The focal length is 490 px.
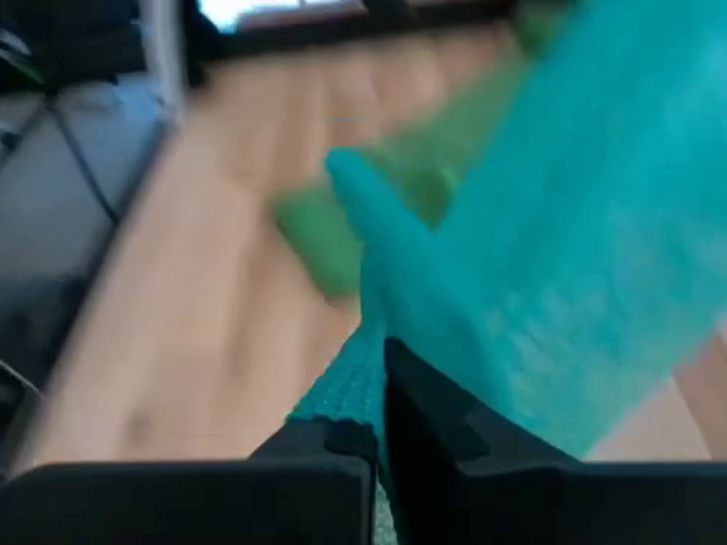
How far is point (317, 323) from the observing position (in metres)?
0.272

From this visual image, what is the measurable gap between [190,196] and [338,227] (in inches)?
5.04

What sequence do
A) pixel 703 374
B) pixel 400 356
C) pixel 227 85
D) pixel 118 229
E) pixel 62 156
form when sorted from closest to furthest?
pixel 400 356
pixel 703 374
pixel 118 229
pixel 62 156
pixel 227 85

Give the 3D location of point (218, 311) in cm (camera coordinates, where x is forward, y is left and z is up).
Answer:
(28.6, 8.6, -2.3)

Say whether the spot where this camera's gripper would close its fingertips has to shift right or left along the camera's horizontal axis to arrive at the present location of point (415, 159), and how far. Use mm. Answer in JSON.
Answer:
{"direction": "right", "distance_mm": 34}

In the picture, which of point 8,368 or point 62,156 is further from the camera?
point 62,156

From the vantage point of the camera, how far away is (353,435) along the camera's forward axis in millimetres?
65

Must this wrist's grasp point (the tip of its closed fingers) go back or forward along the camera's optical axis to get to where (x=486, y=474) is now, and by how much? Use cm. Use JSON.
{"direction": "back", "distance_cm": 5.8}

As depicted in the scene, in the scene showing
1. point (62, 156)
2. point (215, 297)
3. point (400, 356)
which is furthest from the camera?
point (62, 156)

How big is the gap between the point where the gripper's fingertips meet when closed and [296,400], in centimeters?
14.4

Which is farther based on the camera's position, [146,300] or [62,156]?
[62,156]

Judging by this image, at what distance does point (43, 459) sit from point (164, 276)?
0.124m

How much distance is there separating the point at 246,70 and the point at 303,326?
34.7cm

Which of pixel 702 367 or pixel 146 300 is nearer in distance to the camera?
pixel 702 367

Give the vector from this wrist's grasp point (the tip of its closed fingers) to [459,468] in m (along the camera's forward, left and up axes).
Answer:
(-0.052, -0.007, -0.004)

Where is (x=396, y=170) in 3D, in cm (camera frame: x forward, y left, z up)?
(35.7, -2.3, 7.4)

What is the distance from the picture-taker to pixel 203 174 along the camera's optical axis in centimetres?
38.5

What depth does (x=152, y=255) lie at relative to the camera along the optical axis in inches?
12.84

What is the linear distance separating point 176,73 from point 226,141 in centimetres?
10.9

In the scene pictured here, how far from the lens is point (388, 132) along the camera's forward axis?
1.291ft

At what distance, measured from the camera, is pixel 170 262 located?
1.048 ft

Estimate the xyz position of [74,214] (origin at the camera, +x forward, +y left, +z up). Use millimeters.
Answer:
(368, 225, 46)

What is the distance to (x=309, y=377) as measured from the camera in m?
0.249

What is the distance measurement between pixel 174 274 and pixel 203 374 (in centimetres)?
8.4

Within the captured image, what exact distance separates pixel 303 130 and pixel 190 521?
402mm

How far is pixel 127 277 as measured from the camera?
0.314 m

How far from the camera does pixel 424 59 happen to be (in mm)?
471
